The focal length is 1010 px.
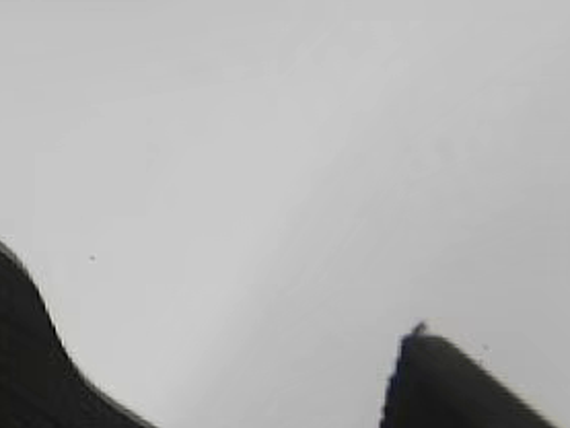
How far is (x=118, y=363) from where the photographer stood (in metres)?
0.323

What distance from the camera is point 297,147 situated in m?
0.352

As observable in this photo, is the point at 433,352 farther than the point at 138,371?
No

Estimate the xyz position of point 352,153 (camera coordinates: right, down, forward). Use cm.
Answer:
(2.3, -2.1, 35.2)

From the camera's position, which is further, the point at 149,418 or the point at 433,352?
the point at 149,418

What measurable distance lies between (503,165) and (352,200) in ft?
0.169

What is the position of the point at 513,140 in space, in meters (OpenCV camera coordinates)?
(0.076, -0.025, 0.355)

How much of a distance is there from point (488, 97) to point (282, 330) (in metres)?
0.110

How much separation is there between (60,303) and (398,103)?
135 mm

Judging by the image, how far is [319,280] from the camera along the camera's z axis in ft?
1.098

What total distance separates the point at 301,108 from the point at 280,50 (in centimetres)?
2.4

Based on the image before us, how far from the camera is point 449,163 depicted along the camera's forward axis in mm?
352

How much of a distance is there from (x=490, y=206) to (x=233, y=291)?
90 mm

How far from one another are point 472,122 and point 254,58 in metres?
0.078

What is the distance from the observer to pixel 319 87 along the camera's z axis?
360 millimetres

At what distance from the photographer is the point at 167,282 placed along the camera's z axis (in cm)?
33.3

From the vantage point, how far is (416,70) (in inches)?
14.33

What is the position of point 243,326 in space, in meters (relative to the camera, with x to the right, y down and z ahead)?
(-0.013, 0.036, 0.328)

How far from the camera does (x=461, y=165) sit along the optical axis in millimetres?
352

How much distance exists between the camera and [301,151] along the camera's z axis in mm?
351
